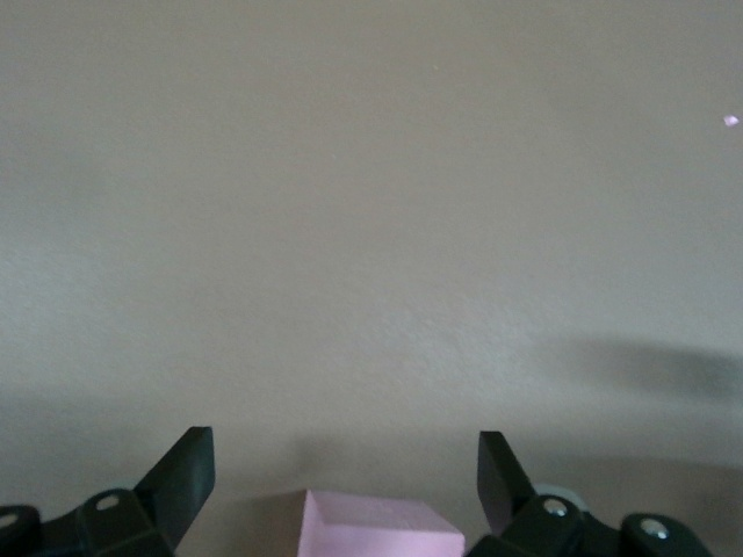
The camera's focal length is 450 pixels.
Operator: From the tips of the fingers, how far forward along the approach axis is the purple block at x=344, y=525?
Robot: roughly 0.009 m
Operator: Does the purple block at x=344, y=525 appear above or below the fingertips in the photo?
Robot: below
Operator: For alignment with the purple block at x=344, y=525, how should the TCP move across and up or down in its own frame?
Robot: 0.002 m left and 0.034 m down
